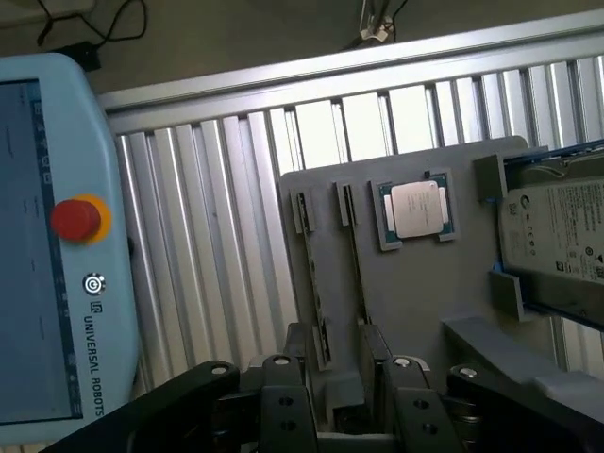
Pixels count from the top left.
I'd like the distance from the camera to the ram seen at x=357, y=269. (Unit: inches) Reply in plain English. Answer: From the look of it, the ram seen at x=357, y=269 is 11.7 inches from the camera.
How far does the camera sit from the spot at pixel x=477, y=150? (Unit: inches) Reply in plain English. Answer: The camera depth at the spot at pixel x=477, y=150 is 12.0 inches.
Guess how far the hard drive seen at x=557, y=237 is from the lens. (Unit: inches) Reply in plain English. Answer: The photo places the hard drive seen at x=557, y=237 at a depth of 9.2 inches.
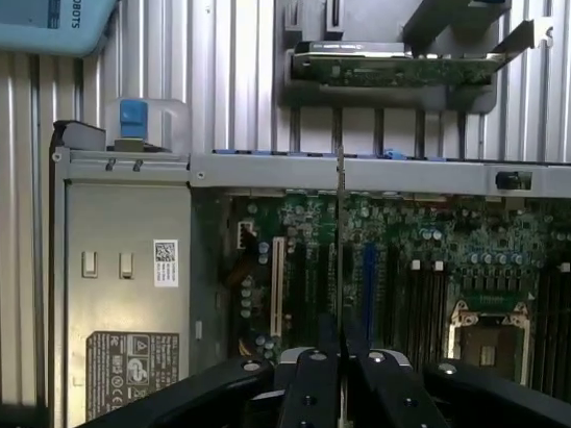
I'd like the distance from the camera to the spot at pixel x=453, y=416. (Unit: inches) Reply in plain English. Answer: From the look of it, the spot at pixel x=453, y=416 is 3.9 inches from the camera.
How far does the camera sit from the spot at pixel x=68, y=237? (Unit: inches) Reply in plain English. Answer: The camera depth at the spot at pixel x=68, y=237 is 8.7 inches.
Guess how far the spot at pixel x=379, y=128 is from the lens. (Unit: inches) Reply in plain English. Answer: The photo places the spot at pixel x=379, y=128 at a depth of 15.1 inches.
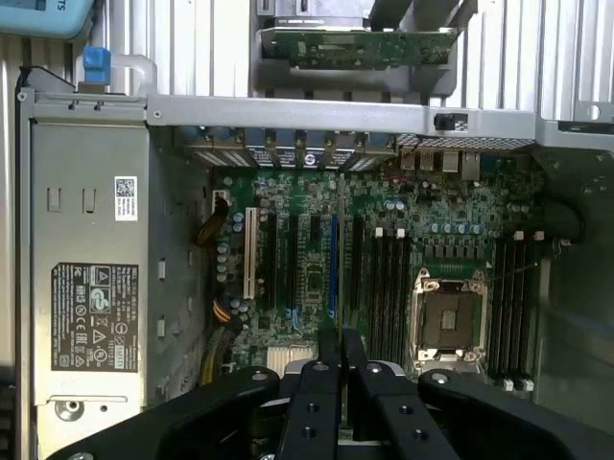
I'd like the distance from the camera to the spot at pixel x=232, y=290. (Unit: inches) Reply in plain English. Answer: From the look of it, the spot at pixel x=232, y=290 is 14.3 inches from the camera.
How far does the camera sit from the processor socket seen at x=445, y=317? (Unit: inches) Reply in plain English. Answer: The camera depth at the processor socket seen at x=445, y=317 is 14.6 inches.
Guess how far the spot at pixel x=119, y=140 is from the lens. (Unit: inches) Reply in plain English. Answer: The photo places the spot at pixel x=119, y=140 at a depth of 8.4 inches.
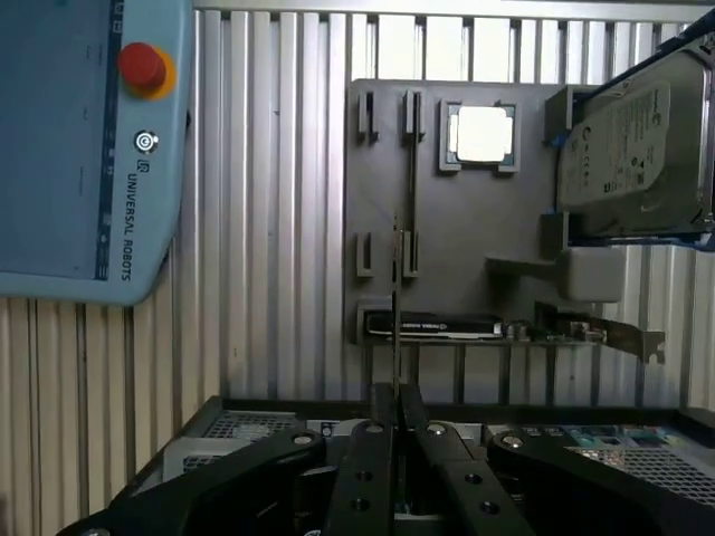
I'd like the distance from the camera to the spot at pixel x=242, y=302. (Unit: inches) Reply in plain English. Answer: From the look of it, the spot at pixel x=242, y=302 is 14.4 inches from the camera.
How far does the camera sit from the grey fixture tray seen at x=448, y=223? (Unit: inches) Reply in plain English. Answer: The camera depth at the grey fixture tray seen at x=448, y=223 is 14.2 inches.
Guess how far the spot at pixel x=351, y=97 is from the lens. (Unit: inches) Reply in plain English. Answer: The photo places the spot at pixel x=351, y=97 at a depth of 14.1 inches.
